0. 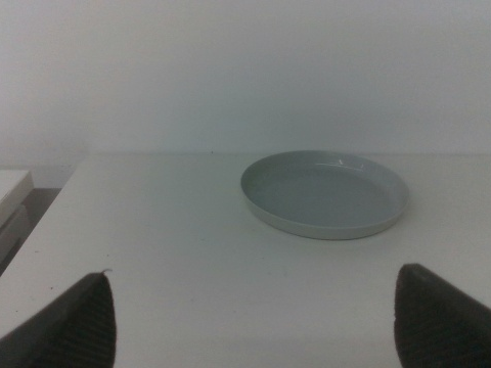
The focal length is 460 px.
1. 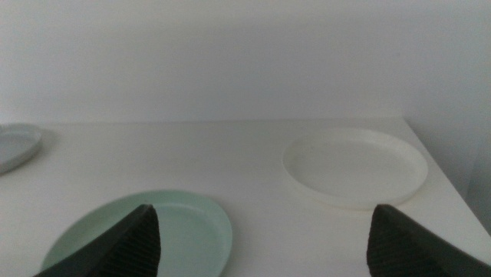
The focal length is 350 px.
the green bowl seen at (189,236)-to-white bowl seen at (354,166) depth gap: 11 cm
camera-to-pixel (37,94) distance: 67 cm
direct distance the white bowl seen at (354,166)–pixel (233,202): 19 cm
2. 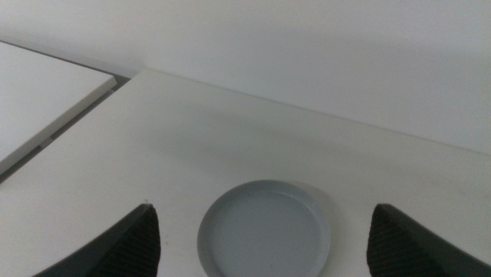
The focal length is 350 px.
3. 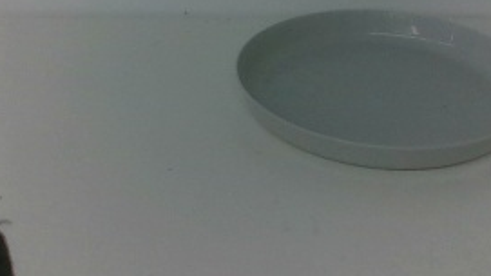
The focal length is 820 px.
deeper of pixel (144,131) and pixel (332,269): Pixel (144,131)
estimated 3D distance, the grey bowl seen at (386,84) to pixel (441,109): 4 cm
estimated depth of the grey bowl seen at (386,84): 54 cm
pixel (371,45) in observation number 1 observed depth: 58 cm
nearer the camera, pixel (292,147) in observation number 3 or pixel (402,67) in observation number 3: Pixel (292,147) in observation number 3
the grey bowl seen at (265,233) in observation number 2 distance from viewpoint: 51 cm
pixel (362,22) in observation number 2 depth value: 52 cm
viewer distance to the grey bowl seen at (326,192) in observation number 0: 54 cm
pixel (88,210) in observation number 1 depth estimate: 43 cm
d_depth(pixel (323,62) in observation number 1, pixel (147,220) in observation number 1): 49 cm
